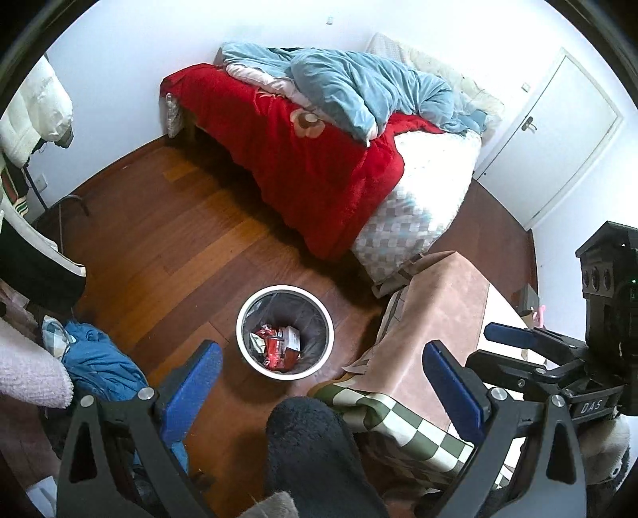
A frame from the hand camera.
**Would you say pixel x=384, y=69 sits under 2 m away from the camera?**
Yes

**Would you say pixel x=411, y=256 sits under 1.1 m away from the camera?**
Yes

**Would you say pixel x=202, y=154 sits under 3 m away from the camera?**
Yes

**Would you say pixel x=298, y=429 sits under 0.1 m away from the camera?**
No

**Would you say pixel x=178, y=436 sits under 0.03 m away from the camera?**
No

**Would you say pixel x=395, y=104 sits under 0.5 m away from the camera?**
No

**What's the depth of pixel x=184, y=350 in this frame in m?**
0.708

